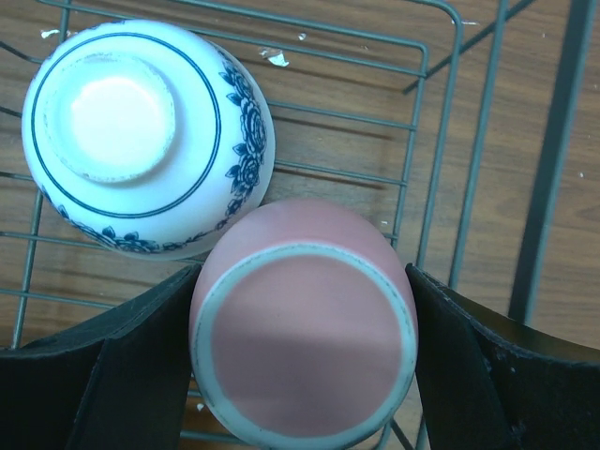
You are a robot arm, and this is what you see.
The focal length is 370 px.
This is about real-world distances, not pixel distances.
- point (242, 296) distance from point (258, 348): 1.6 cm
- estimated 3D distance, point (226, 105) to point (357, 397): 12.0 cm
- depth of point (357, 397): 10.8 cm
